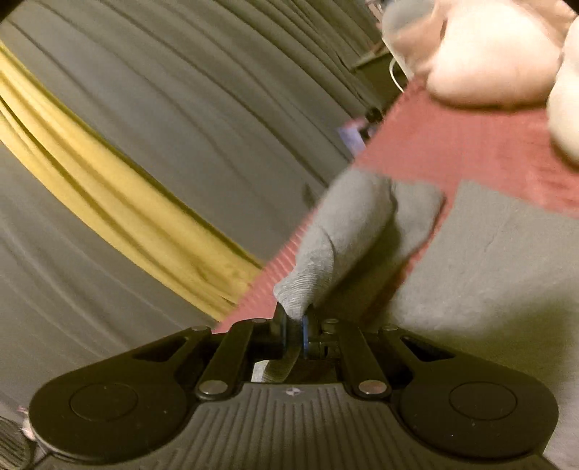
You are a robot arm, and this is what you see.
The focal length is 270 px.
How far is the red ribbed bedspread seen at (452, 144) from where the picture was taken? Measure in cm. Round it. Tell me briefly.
About 27 cm from the camera.
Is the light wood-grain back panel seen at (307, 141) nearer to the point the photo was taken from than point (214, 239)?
I don't see the light wood-grain back panel anywhere in the frame.
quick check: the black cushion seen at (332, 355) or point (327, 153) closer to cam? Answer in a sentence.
I'd need a view that shows the black cushion, and this one doesn't.
